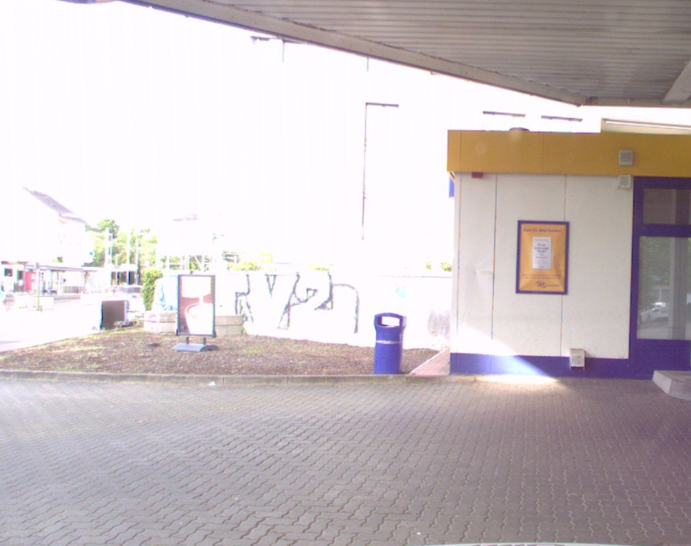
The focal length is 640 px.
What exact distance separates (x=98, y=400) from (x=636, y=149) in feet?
26.7

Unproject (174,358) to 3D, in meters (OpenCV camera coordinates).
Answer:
(-2.94, 1.56, 12.85)

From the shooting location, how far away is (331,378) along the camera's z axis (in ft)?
32.0

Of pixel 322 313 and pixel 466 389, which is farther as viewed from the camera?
pixel 322 313

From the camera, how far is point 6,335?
23.8 m

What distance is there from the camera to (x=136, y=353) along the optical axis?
13.9 meters

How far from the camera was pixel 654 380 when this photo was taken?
823 cm

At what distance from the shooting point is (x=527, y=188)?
9.04 m

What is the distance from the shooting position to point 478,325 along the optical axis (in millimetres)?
9177

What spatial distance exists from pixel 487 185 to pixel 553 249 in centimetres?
134

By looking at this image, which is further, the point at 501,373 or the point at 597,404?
the point at 501,373

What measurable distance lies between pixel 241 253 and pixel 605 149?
107 ft

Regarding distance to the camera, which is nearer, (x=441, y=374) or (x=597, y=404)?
(x=597, y=404)

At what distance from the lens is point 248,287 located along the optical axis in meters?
20.0

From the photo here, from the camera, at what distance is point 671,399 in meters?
7.07

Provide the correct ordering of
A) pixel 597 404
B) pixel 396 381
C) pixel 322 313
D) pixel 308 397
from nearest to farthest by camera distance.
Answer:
pixel 597 404 → pixel 308 397 → pixel 396 381 → pixel 322 313

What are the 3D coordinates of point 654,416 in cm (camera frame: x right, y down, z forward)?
(334, 154, 636)

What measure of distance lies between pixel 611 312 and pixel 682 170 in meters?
2.23

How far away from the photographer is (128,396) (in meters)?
9.83

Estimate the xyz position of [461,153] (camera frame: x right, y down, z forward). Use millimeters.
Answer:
(1721, -1716, 9229)

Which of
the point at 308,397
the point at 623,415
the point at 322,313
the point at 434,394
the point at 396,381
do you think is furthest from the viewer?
the point at 322,313

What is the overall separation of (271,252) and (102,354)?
27.4m

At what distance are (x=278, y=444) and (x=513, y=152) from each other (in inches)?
205
